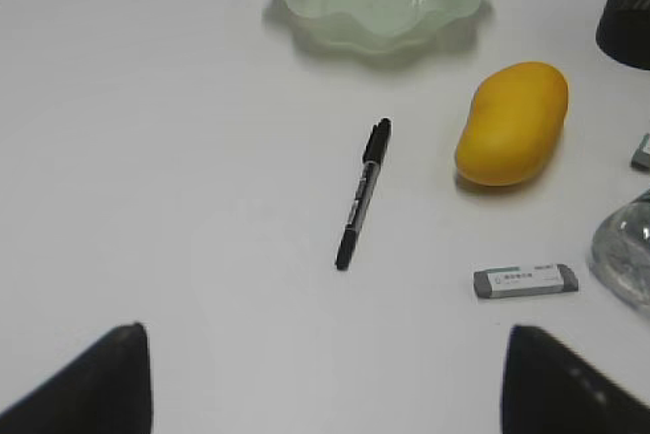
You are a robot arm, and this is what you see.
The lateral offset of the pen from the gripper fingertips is 42 mm to the right.
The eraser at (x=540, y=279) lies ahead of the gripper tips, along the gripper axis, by 274 mm.
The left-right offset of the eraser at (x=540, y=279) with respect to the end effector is 140 mm to the right.
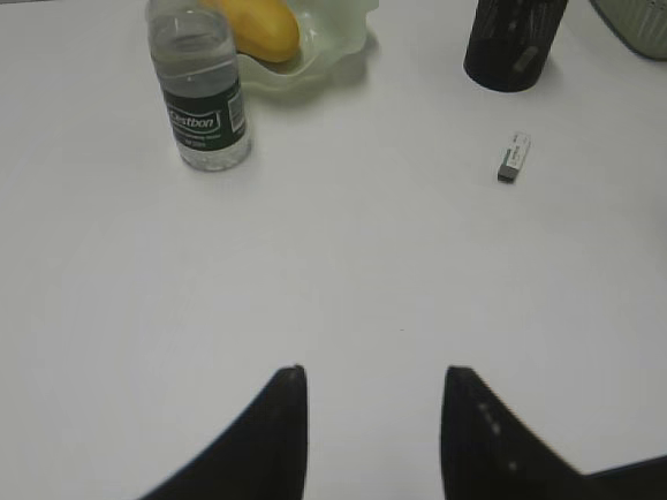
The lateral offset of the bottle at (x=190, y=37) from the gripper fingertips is 124 mm to the left.
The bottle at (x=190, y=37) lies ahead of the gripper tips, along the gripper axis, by 315 mm.
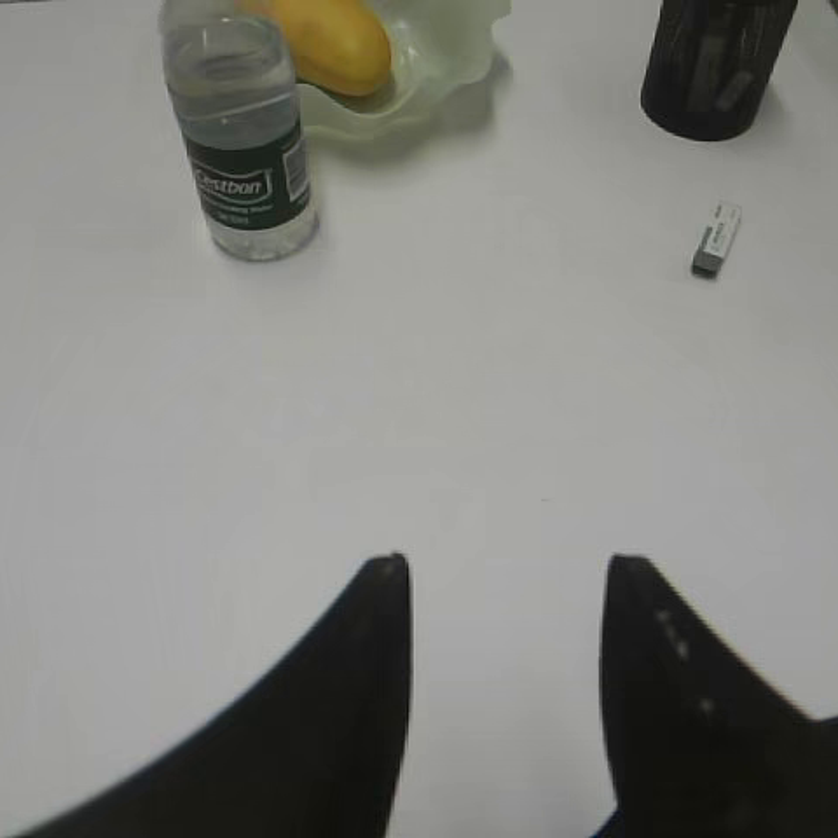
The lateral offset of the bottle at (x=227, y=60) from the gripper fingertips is 125 mm to the left.
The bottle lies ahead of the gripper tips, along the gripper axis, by 316 mm.
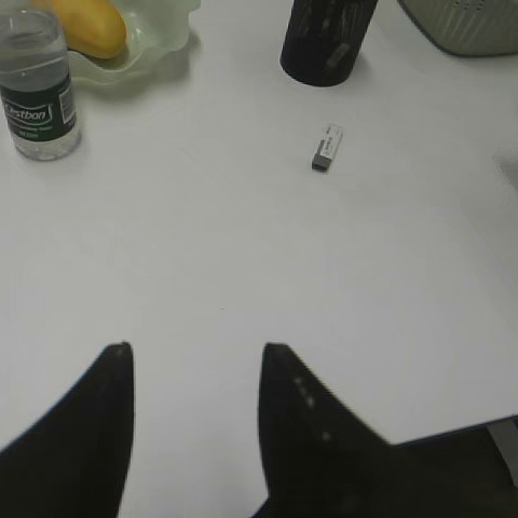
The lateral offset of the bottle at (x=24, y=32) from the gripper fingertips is 124 mm to the left.
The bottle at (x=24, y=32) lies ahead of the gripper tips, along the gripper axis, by 315 mm.
